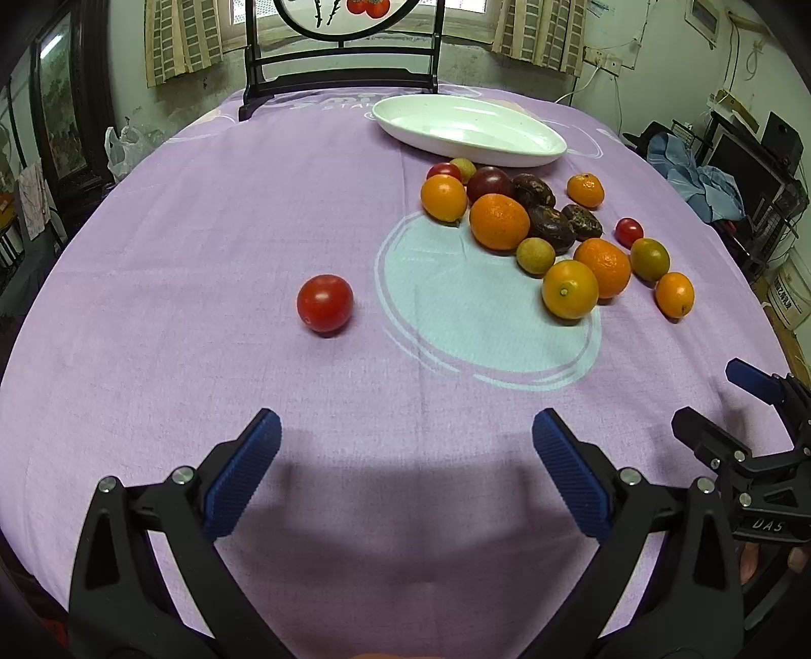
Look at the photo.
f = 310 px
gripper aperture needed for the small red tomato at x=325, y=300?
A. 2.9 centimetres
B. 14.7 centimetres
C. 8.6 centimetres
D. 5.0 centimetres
A
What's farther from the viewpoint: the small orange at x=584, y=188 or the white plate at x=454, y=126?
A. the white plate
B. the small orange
A
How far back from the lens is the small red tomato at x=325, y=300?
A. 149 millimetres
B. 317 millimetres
A
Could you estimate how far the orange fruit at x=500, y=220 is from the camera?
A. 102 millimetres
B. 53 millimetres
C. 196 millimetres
C
